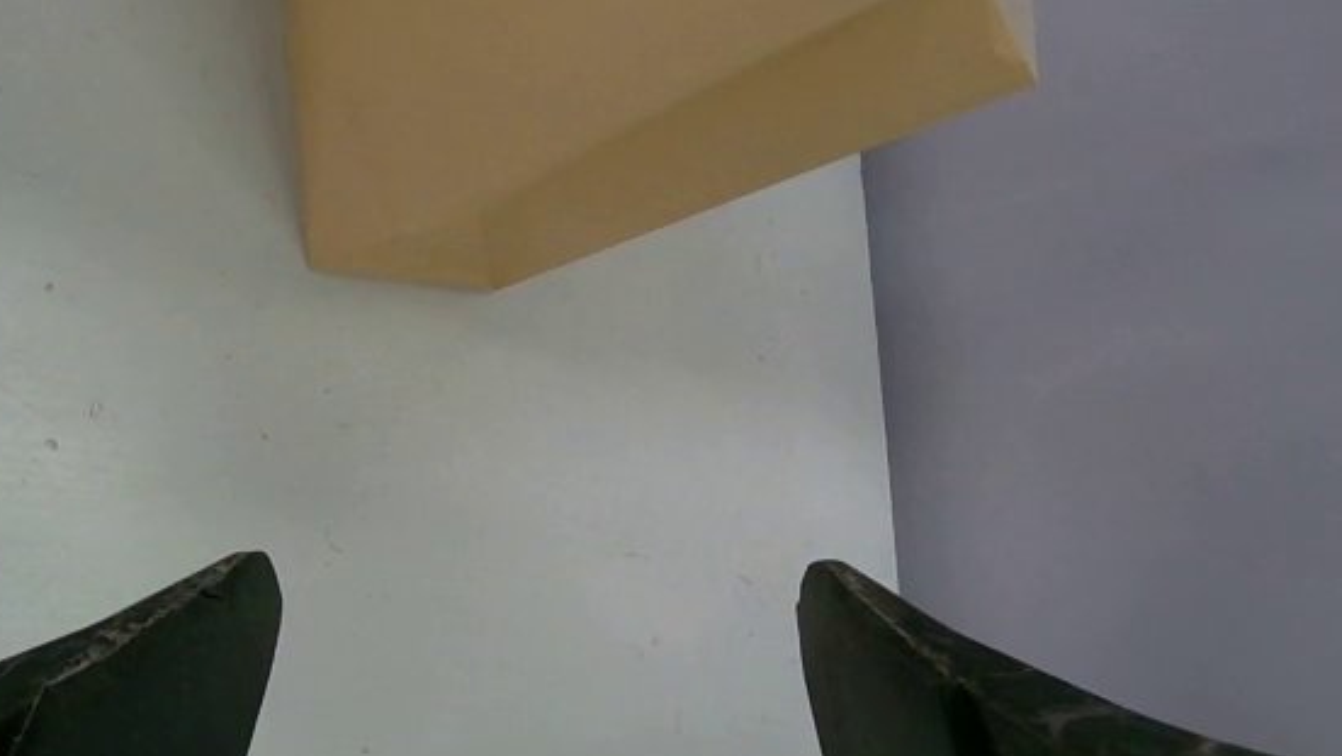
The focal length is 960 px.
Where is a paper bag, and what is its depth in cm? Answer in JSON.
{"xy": [609, 74], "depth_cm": 28.8}
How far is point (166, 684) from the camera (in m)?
0.110
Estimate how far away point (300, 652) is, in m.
0.388
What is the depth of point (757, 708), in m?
0.624
